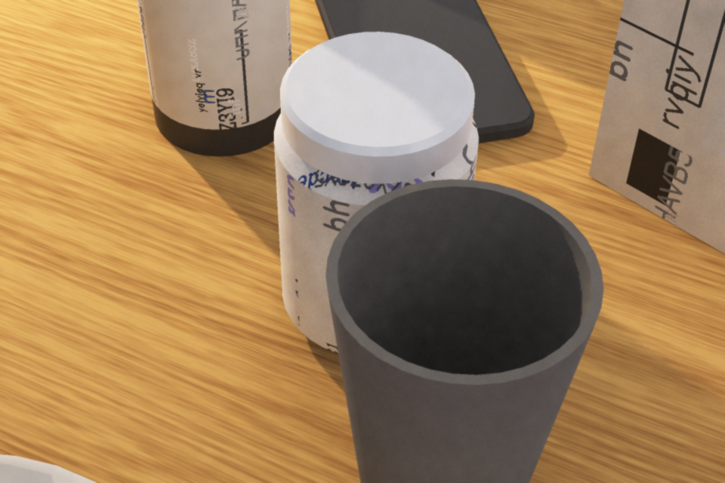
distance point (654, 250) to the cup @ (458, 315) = 12.9 centimetres
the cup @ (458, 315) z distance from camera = 36.7 centimetres
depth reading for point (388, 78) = 37.4 centimetres
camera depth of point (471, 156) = 37.8 centimetres
